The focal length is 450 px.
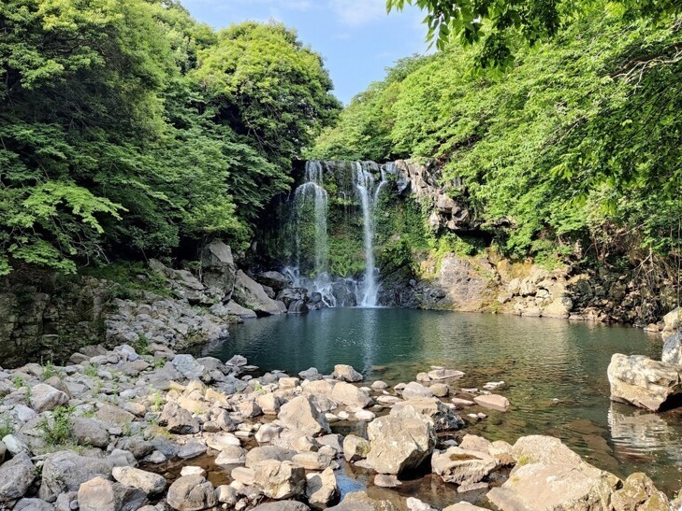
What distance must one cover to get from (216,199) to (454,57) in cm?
2069

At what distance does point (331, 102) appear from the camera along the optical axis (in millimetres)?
35542

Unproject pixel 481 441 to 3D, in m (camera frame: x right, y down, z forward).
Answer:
(2.24, 2.98, 7.31)

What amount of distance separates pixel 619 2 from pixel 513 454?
19.2 ft

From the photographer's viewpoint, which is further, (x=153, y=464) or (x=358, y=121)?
(x=358, y=121)

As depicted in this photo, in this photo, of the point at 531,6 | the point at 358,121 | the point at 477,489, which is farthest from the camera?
the point at 358,121

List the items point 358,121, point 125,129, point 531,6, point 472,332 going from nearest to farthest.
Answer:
point 531,6
point 125,129
point 472,332
point 358,121

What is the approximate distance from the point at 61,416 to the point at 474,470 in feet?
21.4

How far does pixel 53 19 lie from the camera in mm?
11826

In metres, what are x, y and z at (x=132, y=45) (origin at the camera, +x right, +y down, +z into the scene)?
(-6.75, -6.81, 14.40)

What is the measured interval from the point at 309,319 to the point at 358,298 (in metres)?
9.78

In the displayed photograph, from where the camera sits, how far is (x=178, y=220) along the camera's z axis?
23064 millimetres

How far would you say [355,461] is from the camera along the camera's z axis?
22.8ft

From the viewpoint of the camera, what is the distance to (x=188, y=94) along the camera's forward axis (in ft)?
92.1

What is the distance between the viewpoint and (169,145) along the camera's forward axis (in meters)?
21.7

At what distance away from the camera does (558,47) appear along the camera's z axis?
52.1ft

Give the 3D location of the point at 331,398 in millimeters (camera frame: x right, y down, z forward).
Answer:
(-218, 3238, 10228)

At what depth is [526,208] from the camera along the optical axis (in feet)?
64.0

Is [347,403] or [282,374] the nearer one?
[347,403]

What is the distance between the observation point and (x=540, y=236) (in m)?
29.7

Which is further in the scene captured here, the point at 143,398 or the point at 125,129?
the point at 125,129

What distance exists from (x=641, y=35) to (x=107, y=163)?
1576 cm

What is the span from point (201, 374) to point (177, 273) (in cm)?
1161
